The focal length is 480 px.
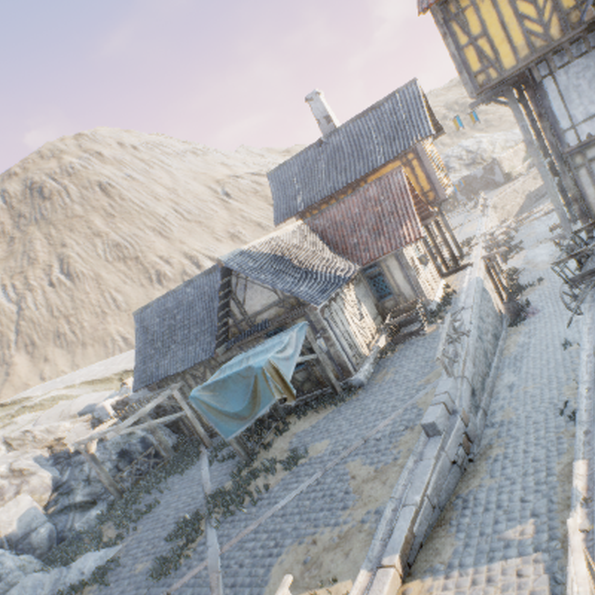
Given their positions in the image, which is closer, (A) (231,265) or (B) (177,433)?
(A) (231,265)

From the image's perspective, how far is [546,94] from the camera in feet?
47.6

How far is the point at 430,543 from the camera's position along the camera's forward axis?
27.9 ft

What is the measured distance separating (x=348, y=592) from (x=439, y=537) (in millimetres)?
1983

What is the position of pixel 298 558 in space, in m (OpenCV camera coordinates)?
(0.05, 5.46, 9.80)

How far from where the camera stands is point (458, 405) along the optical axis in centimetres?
1180

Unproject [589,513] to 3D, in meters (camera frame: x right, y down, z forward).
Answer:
(4.41, 3.28, 6.50)

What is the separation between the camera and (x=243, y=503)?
1366 cm

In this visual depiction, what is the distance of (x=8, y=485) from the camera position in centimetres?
2221

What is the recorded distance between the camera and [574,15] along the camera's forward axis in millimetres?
12990

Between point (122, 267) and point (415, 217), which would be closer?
point (415, 217)

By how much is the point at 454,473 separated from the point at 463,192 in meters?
49.4

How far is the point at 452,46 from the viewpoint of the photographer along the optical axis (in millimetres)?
15027

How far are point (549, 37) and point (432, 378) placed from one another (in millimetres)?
10726

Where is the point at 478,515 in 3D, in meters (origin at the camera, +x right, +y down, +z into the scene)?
(3.49, 4.21, 8.60)

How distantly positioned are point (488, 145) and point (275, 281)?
55758 mm

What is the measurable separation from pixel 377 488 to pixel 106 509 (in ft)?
44.0

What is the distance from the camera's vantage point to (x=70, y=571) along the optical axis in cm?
1523

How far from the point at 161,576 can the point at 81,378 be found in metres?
27.4

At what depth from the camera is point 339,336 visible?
17584mm

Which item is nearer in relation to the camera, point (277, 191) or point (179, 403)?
point (179, 403)

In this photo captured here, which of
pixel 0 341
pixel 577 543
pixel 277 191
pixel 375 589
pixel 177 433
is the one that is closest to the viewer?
pixel 577 543

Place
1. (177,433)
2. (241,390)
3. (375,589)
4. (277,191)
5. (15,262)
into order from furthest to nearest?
(15,262) > (277,191) > (177,433) > (241,390) > (375,589)
